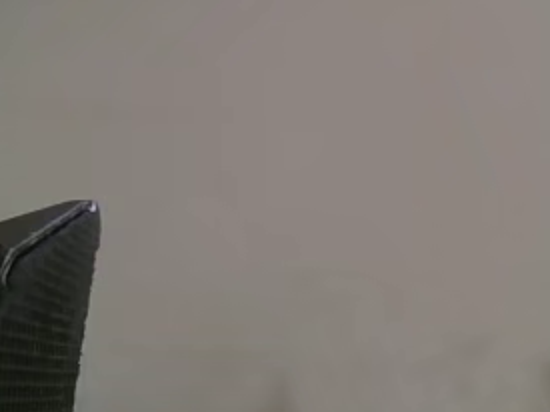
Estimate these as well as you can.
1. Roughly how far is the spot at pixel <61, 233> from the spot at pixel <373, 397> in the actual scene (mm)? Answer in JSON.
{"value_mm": 127}
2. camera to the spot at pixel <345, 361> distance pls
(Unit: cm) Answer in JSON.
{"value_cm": 21.1}
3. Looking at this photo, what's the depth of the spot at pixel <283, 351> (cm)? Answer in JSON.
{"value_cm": 21.9}
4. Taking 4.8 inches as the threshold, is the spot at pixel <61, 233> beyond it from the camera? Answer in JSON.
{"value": false}
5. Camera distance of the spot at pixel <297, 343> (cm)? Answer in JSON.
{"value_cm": 22.0}
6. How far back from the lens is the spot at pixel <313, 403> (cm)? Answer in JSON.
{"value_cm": 20.3}
